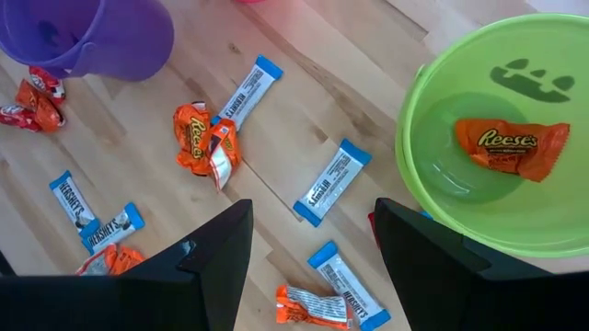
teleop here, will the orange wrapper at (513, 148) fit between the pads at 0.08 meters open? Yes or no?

yes

